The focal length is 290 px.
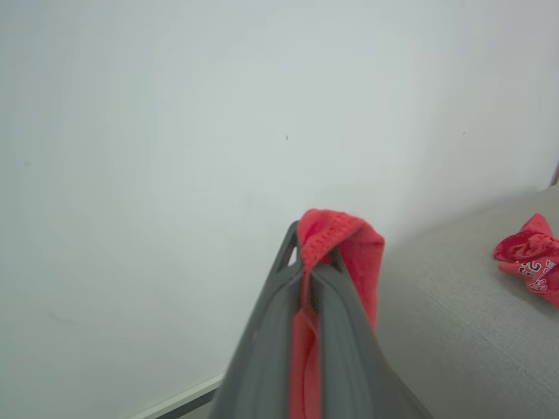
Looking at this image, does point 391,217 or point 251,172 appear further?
point 391,217

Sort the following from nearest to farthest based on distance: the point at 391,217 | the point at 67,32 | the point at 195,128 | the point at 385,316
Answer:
1. the point at 67,32
2. the point at 195,128
3. the point at 385,316
4. the point at 391,217

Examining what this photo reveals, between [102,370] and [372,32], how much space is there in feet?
2.599

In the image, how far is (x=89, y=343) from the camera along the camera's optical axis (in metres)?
0.487

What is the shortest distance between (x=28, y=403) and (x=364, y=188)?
2.471 ft

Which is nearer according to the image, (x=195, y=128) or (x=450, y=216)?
(x=195, y=128)

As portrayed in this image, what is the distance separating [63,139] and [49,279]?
0.678ft

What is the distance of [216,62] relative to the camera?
1.397 ft

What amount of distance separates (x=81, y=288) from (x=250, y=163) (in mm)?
333

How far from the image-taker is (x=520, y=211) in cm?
72.0

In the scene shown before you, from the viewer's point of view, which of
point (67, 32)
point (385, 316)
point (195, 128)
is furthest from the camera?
point (385, 316)

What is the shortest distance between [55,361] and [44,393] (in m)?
0.071

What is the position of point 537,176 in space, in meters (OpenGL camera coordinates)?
(1.065, 0.142, -1.066)

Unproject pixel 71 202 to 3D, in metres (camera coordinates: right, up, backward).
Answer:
(-0.286, 0.010, -0.408)

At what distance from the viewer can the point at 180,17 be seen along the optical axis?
0.388m

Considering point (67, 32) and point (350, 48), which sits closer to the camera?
point (67, 32)

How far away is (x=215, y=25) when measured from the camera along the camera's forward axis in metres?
0.409

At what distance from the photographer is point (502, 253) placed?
0.523 meters

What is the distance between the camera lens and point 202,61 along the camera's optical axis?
16.47 inches

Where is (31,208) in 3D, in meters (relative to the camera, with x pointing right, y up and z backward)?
(-0.327, 0.002, -0.389)

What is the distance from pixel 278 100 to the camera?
1.602 feet

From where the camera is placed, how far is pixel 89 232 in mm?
431

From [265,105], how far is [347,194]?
27.0 cm
